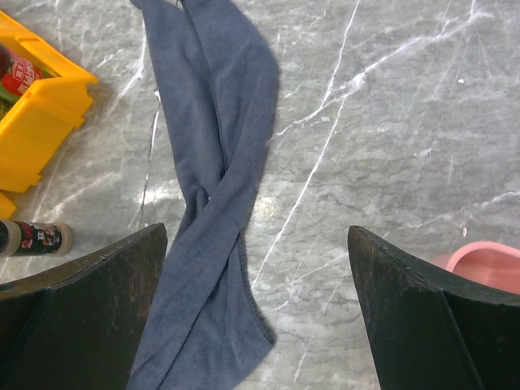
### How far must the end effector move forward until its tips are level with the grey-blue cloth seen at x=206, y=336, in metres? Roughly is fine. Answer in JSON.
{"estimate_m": 0.01}

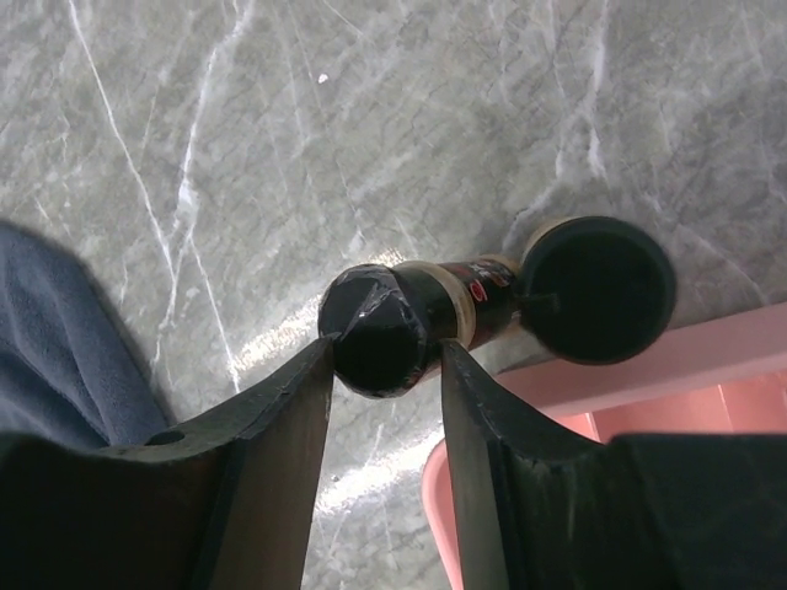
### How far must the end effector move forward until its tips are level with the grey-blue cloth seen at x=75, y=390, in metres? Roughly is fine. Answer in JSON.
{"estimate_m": 0.06}

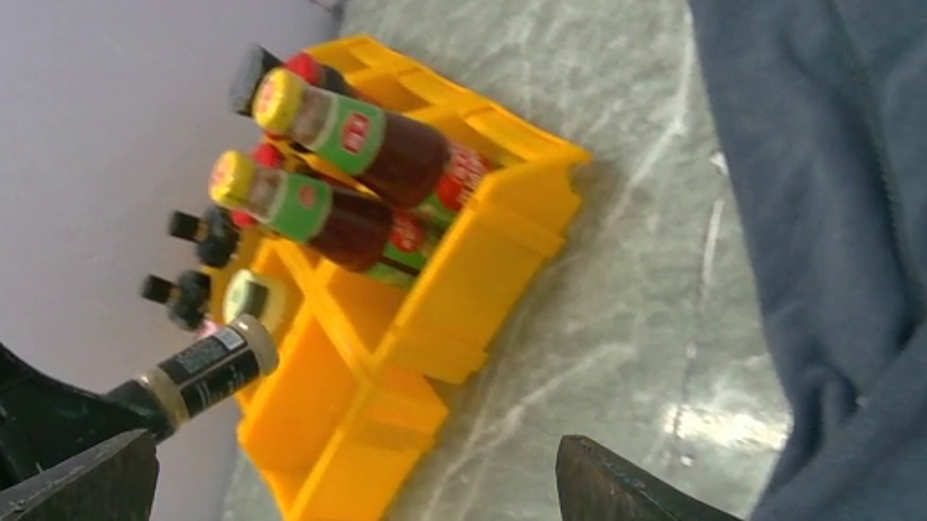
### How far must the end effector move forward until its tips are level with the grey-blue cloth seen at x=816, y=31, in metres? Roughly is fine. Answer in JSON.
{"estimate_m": 0.25}

